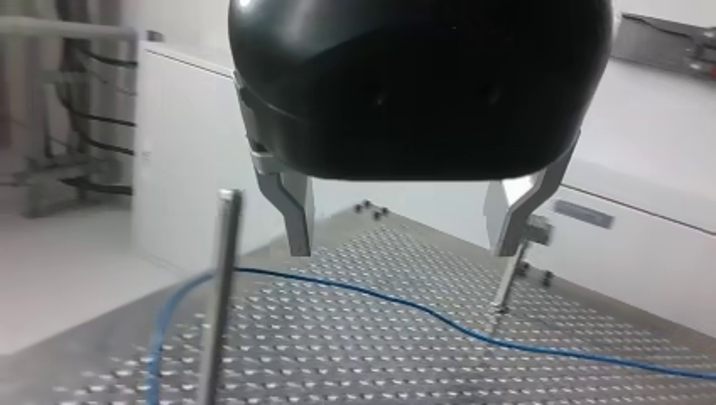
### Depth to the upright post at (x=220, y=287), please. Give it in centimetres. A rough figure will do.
Its depth is about 29cm.

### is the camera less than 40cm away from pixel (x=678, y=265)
No.

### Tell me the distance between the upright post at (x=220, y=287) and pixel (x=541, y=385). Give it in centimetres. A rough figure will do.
I get 30cm.

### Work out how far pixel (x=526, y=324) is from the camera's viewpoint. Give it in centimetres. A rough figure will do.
Roughly 54cm.

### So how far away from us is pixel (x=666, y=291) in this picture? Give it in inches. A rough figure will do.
The depth is 40in.

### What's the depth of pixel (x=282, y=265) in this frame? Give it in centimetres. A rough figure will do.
Pixel (x=282, y=265) sits about 54cm away.

